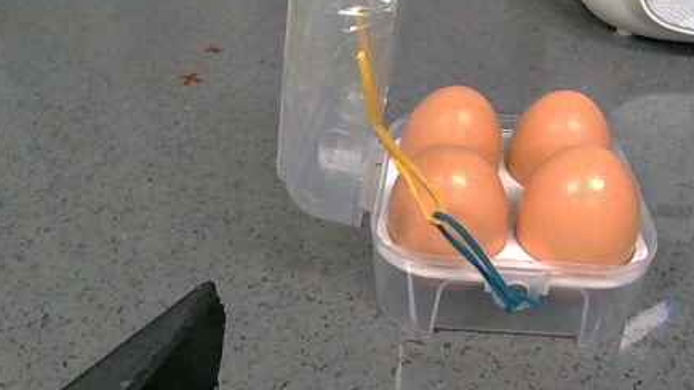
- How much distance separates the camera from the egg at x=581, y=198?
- It's about 21.0 cm away.
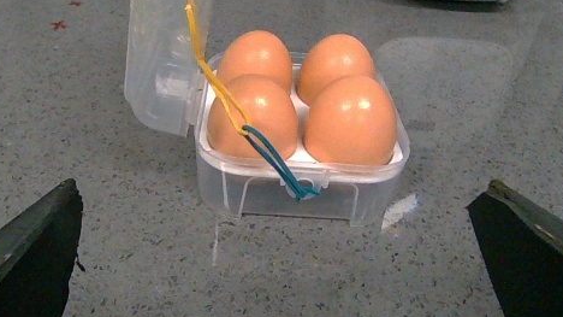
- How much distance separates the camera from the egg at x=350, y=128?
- It's about 21.0 cm away.
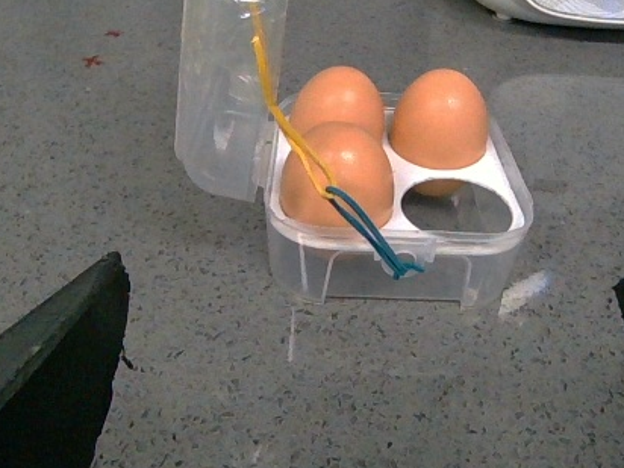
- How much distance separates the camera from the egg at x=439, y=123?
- It's about 24.7 cm away.
